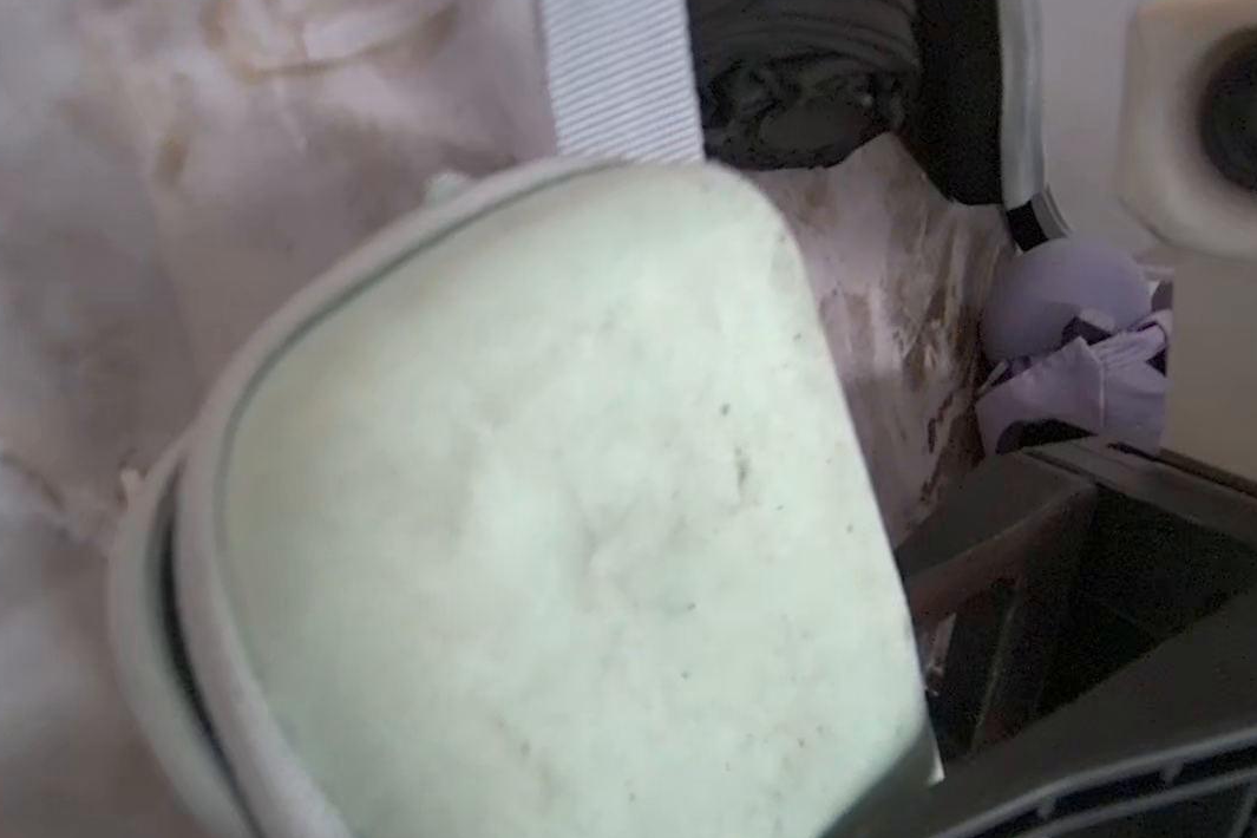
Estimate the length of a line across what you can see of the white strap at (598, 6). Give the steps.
True size ≈ 2.3 cm
Opposite edges: (539, 10), (686, 2)
Size in the image = √((686 - 539)² + (10 - 2)²) = 147 px
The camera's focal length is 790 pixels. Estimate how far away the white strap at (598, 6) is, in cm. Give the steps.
Distance from the camera = focal length × true size / size in the image = 790 × 2.3 / 147 = 12.4 cm
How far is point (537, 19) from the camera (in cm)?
13.3
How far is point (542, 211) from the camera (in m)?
0.074
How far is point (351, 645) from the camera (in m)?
0.064
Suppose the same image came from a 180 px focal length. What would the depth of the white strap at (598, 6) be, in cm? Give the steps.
Distance from the camera = focal length × true size / size in the image = 180 × 2.3 / 147 = 2.8 cm
